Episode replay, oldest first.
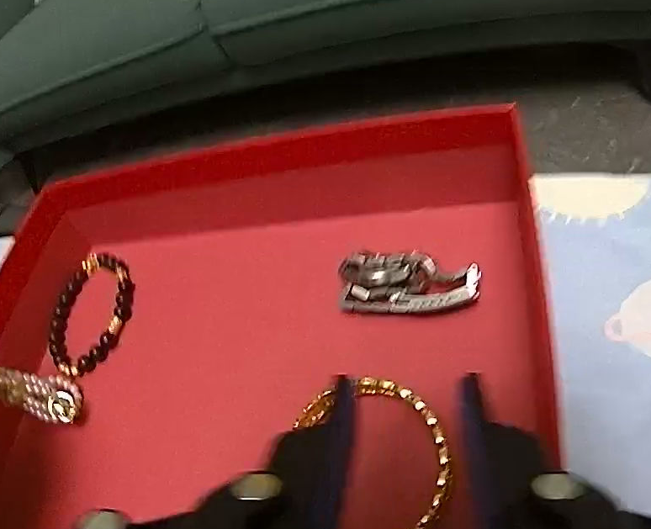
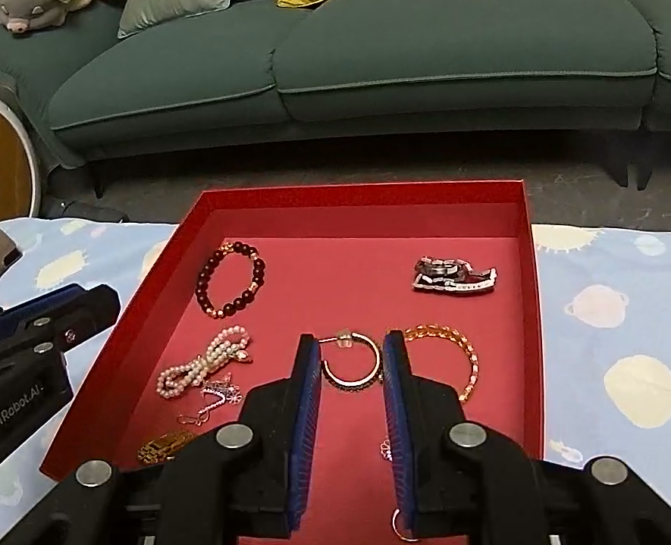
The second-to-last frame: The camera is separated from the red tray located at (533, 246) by 13.5 cm.
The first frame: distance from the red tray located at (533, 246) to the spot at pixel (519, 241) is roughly 5.7 cm
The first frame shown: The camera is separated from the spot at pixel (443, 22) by 62.4 cm.
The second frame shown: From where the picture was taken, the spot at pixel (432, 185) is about 29.6 cm away.
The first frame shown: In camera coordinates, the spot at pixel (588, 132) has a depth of 73.5 cm.
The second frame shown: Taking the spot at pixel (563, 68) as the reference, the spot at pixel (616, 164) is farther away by 20.2 cm.
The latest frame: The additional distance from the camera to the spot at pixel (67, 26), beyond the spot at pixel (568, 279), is 78.2 cm.
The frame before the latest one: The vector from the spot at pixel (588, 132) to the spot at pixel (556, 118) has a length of 6.5 cm.
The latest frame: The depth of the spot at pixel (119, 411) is 26.2 cm.
